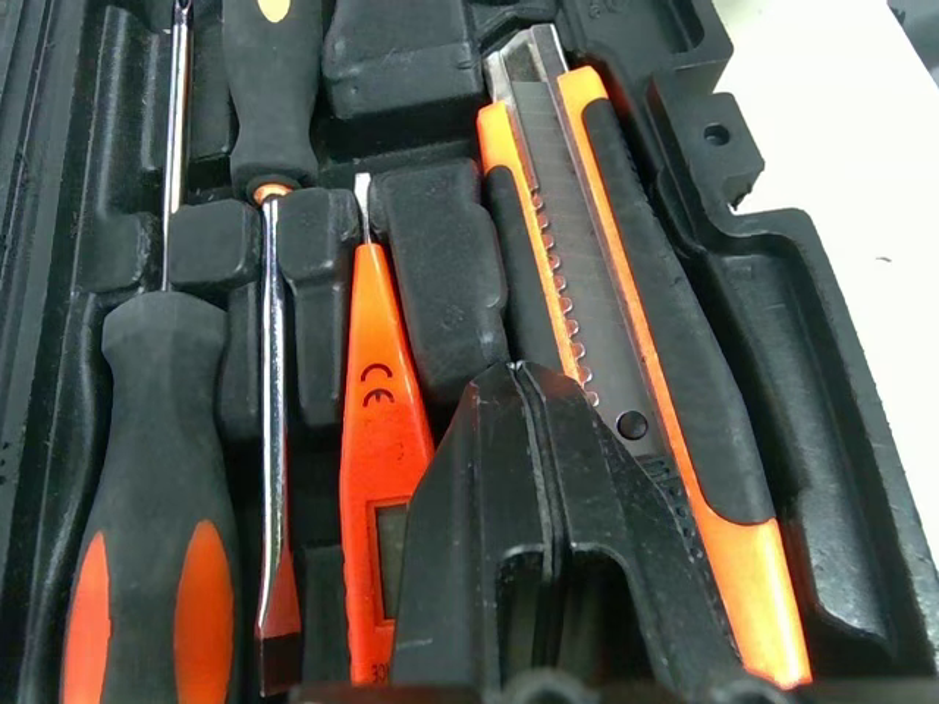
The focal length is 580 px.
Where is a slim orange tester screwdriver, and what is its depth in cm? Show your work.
Location: (386, 431)
Endpoints: (344, 428), (429, 432)
Size in the image = sqrt((429 - 344)^2 + (432 - 428)^2) = 85 px
True size: about 1.5 cm
Distance = focal length * true size / size in the image = 580 * 1.5 / 85 = 10.2 cm
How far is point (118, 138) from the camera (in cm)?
13.0
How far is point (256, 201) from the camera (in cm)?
12.1
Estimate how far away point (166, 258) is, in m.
0.114
